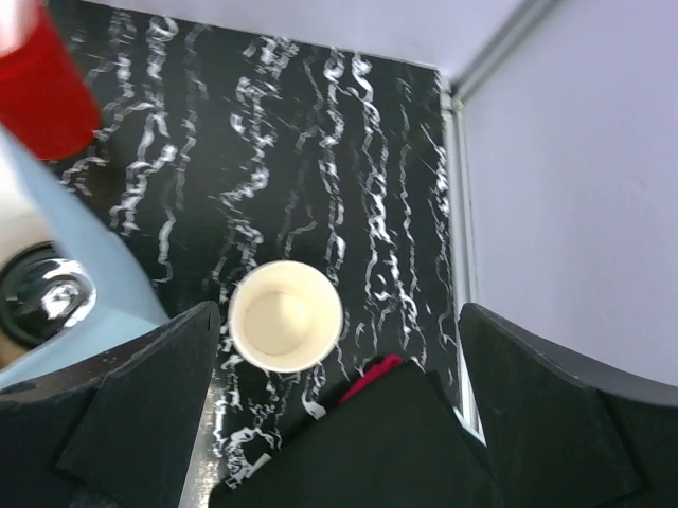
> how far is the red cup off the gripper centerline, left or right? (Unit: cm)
26.6 left
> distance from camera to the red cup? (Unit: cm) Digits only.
37.4
